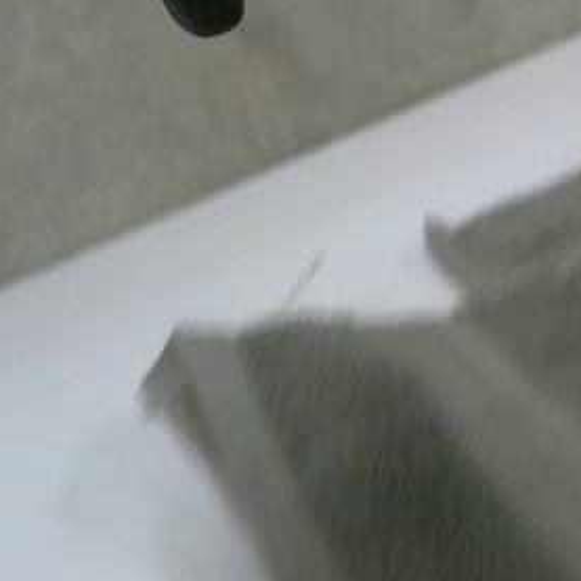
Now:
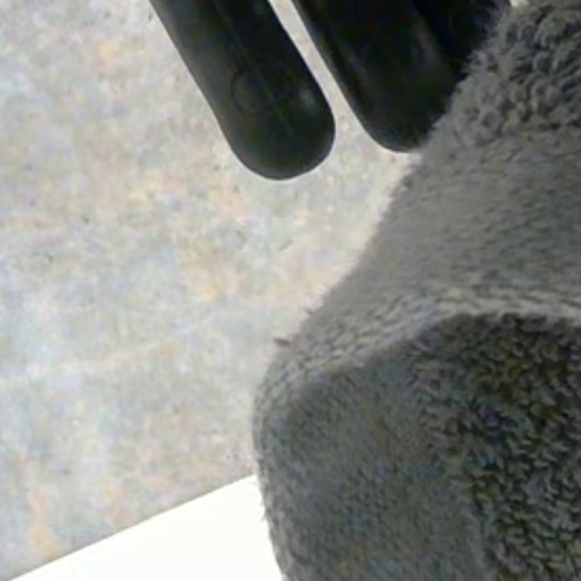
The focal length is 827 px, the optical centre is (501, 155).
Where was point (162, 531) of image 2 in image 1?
out of view
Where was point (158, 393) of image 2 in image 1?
out of view
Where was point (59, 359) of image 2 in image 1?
out of view
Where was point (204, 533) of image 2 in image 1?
out of view
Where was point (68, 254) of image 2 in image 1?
out of view
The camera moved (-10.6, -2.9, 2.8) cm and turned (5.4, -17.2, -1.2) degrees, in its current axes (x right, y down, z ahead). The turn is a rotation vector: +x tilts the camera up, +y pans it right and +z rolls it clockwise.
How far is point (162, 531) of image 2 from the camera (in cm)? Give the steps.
Same point in image 1: out of view, so can't triangulate
Estimated depth ≈ 56.7 cm
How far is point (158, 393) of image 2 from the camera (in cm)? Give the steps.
Same point in image 1: out of view, so can't triangulate
Estimated depth ≈ 59.0 cm
